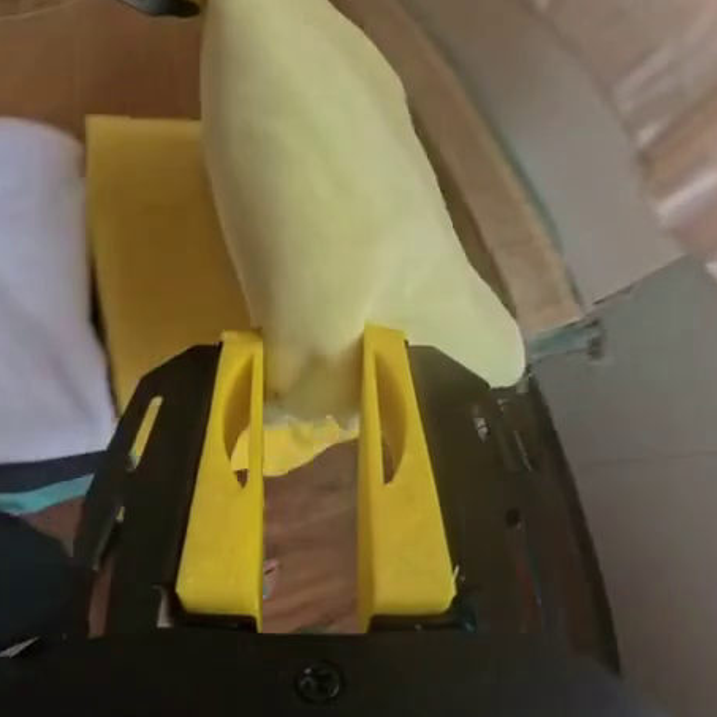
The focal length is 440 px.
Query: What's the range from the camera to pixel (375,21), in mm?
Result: 867 millimeters.
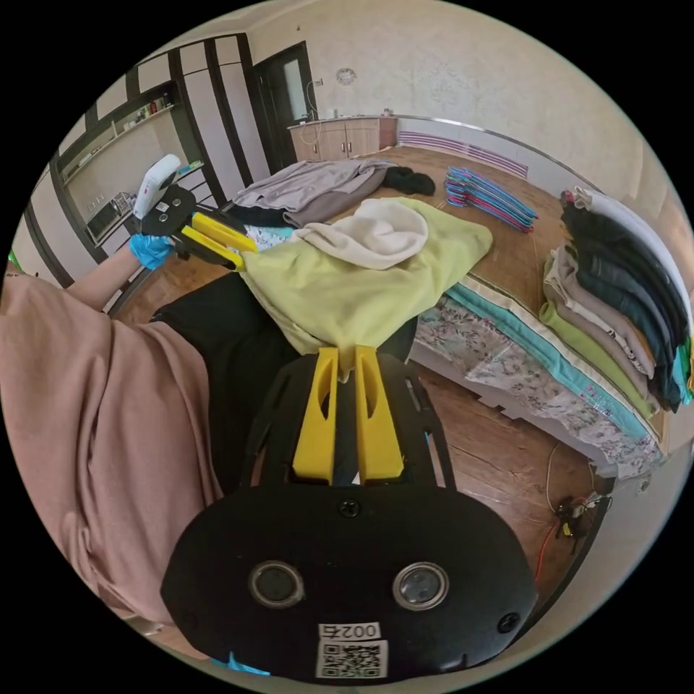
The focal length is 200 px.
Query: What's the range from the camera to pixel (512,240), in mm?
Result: 512 millimeters.
